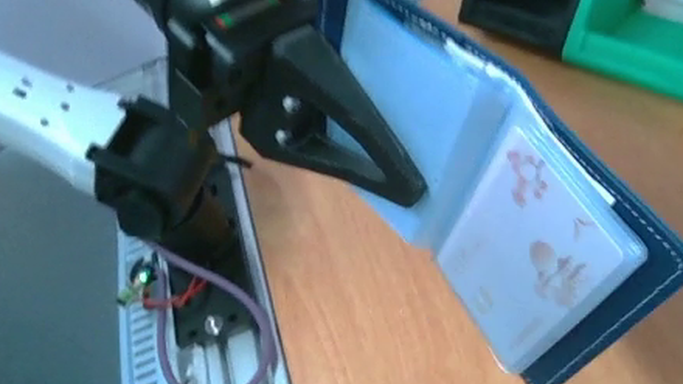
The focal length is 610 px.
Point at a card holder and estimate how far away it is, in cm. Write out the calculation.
Position in the image: (551, 294)
Edges: (320, 23), (622, 334)
Apparent size = √((622 - 320)² + (334 - 23)²) = 434 px
Physical size ≈ 14.9 cm
Depth = focal length × physical size / apparent size = 610 × 14.9 / 434 = 20.9 cm
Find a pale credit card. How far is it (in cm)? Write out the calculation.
Position in the image: (537, 249)
Edges: (475, 189), (583, 317)
Apparent size = √((583 - 475)² + (317 - 189)²) = 167 px
Physical size ≈ 5.7 cm
Depth = focal length × physical size / apparent size = 610 × 5.7 / 167 = 20.8 cm
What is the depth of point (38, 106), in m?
0.417
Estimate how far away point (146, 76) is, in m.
0.735
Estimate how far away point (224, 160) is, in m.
0.607
